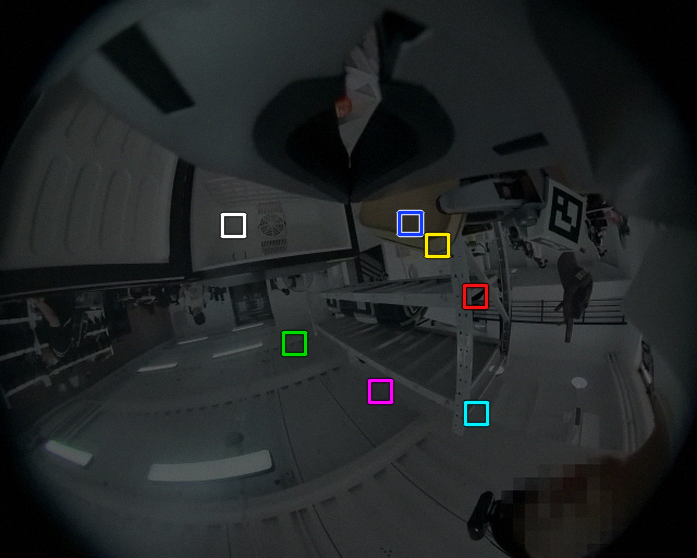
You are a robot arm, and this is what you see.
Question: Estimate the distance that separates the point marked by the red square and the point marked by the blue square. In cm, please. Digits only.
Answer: 67.1

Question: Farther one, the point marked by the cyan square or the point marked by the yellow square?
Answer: point marked by the cyan square

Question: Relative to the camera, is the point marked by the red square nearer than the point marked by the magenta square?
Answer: yep

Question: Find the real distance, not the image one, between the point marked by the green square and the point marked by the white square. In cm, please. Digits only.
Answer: 459.7

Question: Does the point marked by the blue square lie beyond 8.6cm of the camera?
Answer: yep

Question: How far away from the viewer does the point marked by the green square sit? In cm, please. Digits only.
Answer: 444.3

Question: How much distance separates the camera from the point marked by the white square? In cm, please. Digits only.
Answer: 47.0

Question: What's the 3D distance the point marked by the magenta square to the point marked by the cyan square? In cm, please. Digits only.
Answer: 168.9

